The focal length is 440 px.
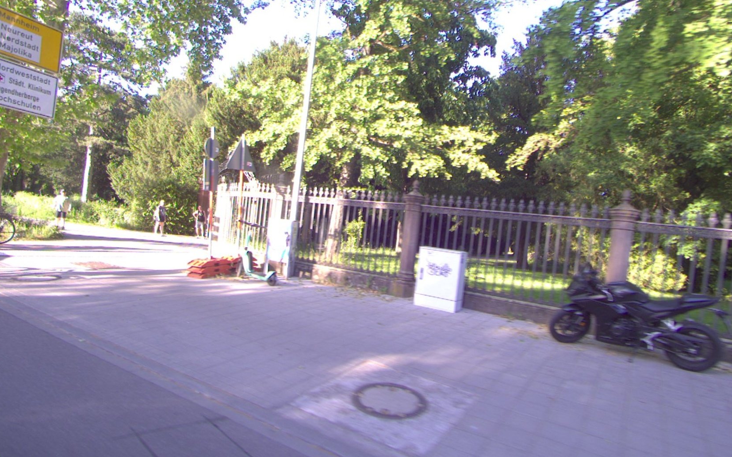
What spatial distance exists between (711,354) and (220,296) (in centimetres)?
718

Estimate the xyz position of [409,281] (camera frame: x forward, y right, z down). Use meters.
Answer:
(8.48, 0.85, 1.01)

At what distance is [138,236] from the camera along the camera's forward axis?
19.5 meters

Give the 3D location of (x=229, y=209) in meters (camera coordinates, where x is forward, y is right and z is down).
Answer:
(12.24, -3.77, -0.50)

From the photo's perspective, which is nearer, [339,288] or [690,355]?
[690,355]

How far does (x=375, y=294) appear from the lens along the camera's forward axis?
8.69m

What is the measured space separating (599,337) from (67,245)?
13.9m

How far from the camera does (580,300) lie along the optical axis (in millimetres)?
5738

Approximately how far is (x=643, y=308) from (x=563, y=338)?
1136mm

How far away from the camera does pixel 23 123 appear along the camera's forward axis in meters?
14.8

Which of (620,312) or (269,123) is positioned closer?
(620,312)

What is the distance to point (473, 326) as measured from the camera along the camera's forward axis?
21.8 ft

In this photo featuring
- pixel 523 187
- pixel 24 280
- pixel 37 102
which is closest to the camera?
pixel 24 280

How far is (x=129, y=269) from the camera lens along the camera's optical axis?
961cm

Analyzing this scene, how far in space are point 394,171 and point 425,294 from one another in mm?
19579

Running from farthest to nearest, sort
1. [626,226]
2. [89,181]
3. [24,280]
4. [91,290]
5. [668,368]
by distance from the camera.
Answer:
[89,181]
[24,280]
[91,290]
[626,226]
[668,368]

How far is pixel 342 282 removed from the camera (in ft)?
30.8

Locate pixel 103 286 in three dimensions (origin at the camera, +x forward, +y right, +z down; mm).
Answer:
(7644, -4516, 969)

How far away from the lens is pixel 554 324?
597 cm

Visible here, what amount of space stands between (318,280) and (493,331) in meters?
4.44

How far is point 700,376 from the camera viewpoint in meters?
5.17

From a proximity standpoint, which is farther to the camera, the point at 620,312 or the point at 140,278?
the point at 140,278

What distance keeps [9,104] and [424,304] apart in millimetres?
10650
